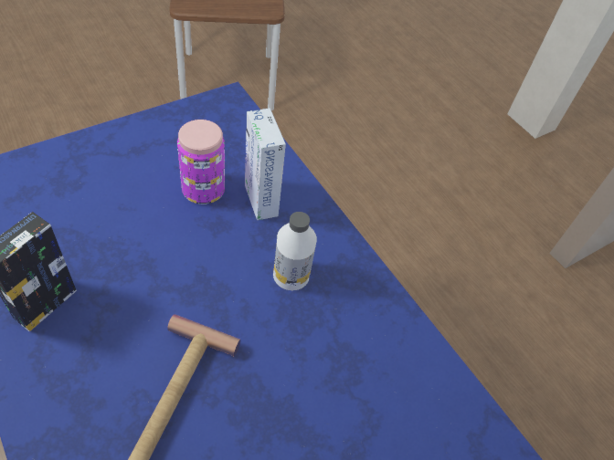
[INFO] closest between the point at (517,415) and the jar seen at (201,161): jar seen at (201,161)
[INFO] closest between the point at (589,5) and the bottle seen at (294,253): bottle seen at (294,253)
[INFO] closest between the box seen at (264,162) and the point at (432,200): box seen at (264,162)
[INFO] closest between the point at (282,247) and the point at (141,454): point at (141,454)
